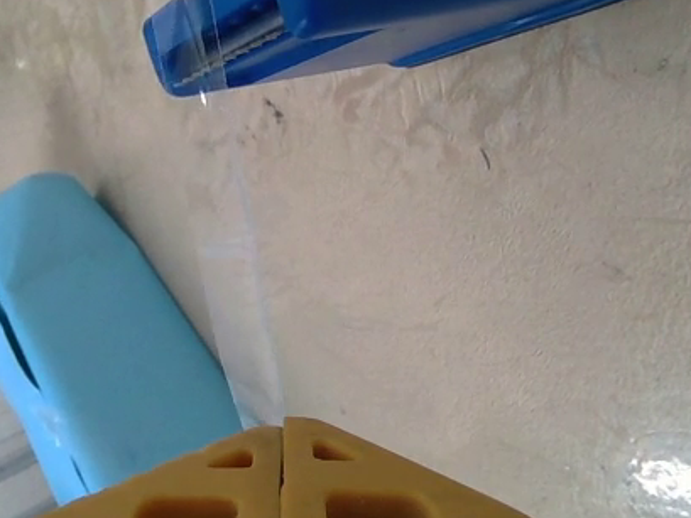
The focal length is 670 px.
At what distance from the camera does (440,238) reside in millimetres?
169

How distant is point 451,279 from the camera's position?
0.17 metres

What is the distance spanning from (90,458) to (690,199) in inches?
9.51

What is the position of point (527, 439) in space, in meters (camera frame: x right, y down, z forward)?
(0.045, 0.044, 0.173)

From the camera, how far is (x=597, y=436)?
155mm

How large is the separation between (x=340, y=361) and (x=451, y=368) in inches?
2.06

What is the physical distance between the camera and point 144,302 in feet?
1.01

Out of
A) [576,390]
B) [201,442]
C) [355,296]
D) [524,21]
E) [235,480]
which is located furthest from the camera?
[201,442]

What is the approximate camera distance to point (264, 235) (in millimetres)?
234

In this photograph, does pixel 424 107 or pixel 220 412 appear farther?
pixel 220 412

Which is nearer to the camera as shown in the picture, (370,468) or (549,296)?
(370,468)

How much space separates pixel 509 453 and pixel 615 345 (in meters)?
0.05

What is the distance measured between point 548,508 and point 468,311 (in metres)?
0.05

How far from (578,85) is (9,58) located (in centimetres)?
38.9

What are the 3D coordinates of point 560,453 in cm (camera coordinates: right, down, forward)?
(5.0, 4.6, 16.6)

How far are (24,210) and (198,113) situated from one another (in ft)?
0.41

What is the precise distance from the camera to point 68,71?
325mm

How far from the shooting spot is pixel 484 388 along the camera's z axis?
0.18 m

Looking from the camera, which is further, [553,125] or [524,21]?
[553,125]

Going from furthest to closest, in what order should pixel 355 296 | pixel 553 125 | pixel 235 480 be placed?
pixel 355 296 → pixel 553 125 → pixel 235 480

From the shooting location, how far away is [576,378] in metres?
0.15

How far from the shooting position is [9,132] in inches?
18.37

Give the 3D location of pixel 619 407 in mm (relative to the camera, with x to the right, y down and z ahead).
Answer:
(57, 31, 148)
